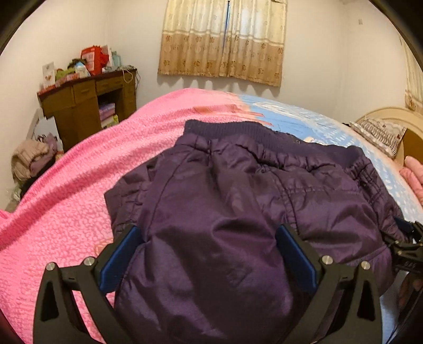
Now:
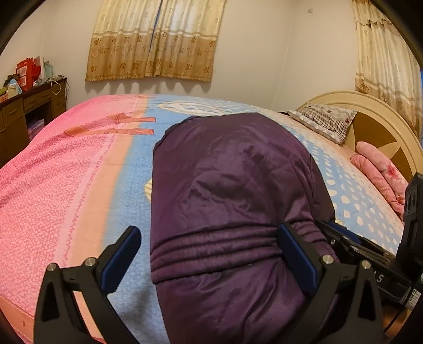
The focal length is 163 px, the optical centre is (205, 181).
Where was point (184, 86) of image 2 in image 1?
[255, 88]
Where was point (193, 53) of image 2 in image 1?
[264, 58]
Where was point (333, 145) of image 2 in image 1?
[387, 158]
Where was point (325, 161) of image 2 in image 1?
[384, 169]
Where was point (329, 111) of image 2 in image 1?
[384, 126]
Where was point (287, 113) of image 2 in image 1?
[349, 124]
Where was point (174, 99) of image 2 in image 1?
[261, 100]
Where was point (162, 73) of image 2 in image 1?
[235, 74]
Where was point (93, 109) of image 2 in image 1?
[194, 96]
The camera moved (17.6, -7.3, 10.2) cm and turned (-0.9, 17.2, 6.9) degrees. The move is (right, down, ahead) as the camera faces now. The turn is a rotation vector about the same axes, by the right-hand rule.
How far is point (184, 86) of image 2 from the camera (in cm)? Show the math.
Match in image 1: (255, 88)
Lens distortion: too large to triangulate
Estimated depth ≈ 150.2 cm
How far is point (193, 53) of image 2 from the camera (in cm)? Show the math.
Match in image 1: (264, 58)
Lens distortion: too large to triangulate
Estimated depth ≈ 125.3 cm
